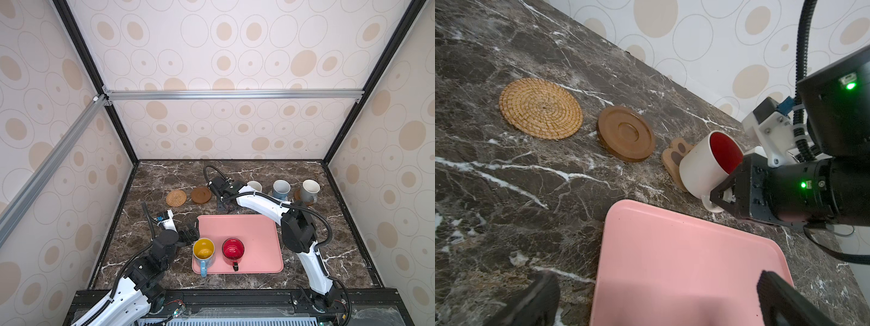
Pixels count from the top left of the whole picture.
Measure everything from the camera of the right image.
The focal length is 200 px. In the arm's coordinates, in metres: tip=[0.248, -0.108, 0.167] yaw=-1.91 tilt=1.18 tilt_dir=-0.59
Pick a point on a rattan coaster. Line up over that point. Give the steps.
Rattan coaster: pixel (541, 108)
Going straight down, the gripper lands at: (571, 313)
Offset right in the picture: about -0.100 m
Offset up in the picture: about 0.231 m
Picture right, in the arm's axes = (cos(yaw), sin(yaw)) = (cos(-1.91), sin(-1.91)) = (-0.333, -0.943)
Picture up, in the arm's axes = (-sin(yaw), cos(yaw)) = (0.943, -0.333)
Move = offset right * picture right + offset up * picture up = -0.100 * (-0.333, -0.943) + 0.231 * (0.943, -0.333) = (0.251, 0.017) m
Goal = tip + move = (0.248, -0.108) + (0.251, 0.017) = (0.499, -0.091) m
Length of the move = sqrt(0.251^2 + 0.017^2) = 0.252 m
Lined up before moving (within 0.02 m)? 0.252 >= 0.02, so no
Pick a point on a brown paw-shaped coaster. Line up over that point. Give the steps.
Brown paw-shaped coaster: pixel (676, 154)
Going straight down, the gripper lands at: (571, 313)
Offset right in the picture: about 0.138 m
Offset up in the picture: about 0.251 m
Picture right, in the arm's axes = (cos(yaw), sin(yaw)) = (cos(-1.91), sin(-1.91)) = (-0.333, -0.943)
Picture up, in the arm's axes = (-sin(yaw), cos(yaw)) = (0.943, -0.333)
Move = offset right * picture right + offset up * picture up = 0.138 * (-0.333, -0.943) + 0.251 * (0.943, -0.333) = (0.191, -0.214) m
Goal = tip + move = (0.248, -0.108) + (0.191, -0.214) = (0.439, -0.322) m
Length of the move = sqrt(0.191^2 + (-0.214)^2) = 0.287 m
Lined up before moving (within 0.02 m)? 0.287 >= 0.02, so no
